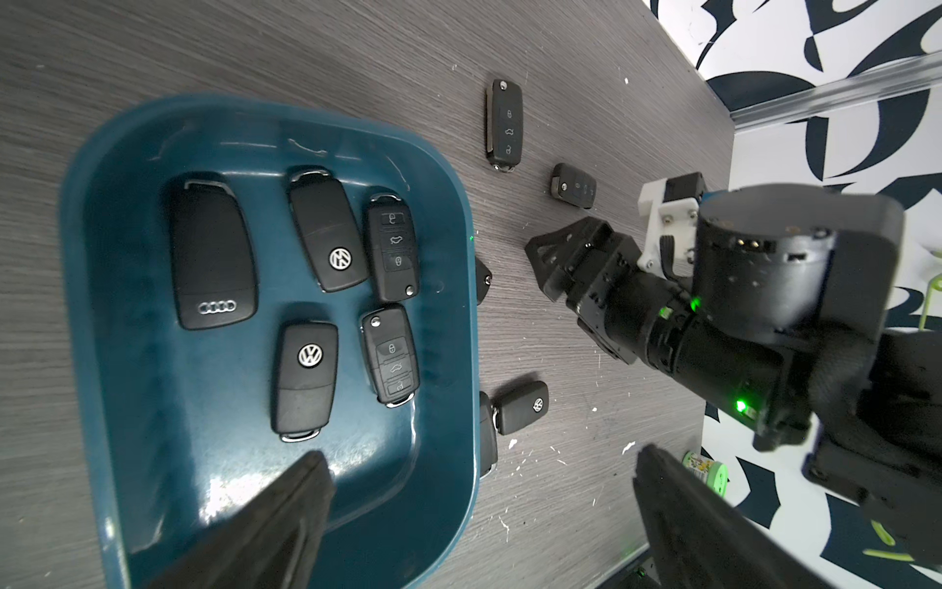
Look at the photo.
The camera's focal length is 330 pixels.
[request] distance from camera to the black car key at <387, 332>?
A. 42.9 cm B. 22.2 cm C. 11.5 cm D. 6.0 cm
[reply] B
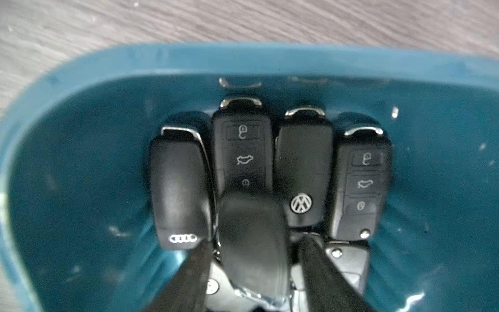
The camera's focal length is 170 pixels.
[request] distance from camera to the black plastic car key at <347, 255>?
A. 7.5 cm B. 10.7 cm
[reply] B
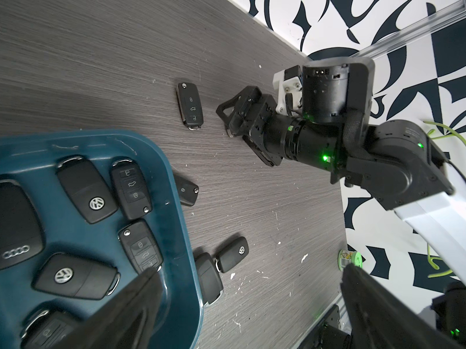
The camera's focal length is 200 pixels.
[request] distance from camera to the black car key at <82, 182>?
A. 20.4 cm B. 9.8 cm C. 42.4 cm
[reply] A
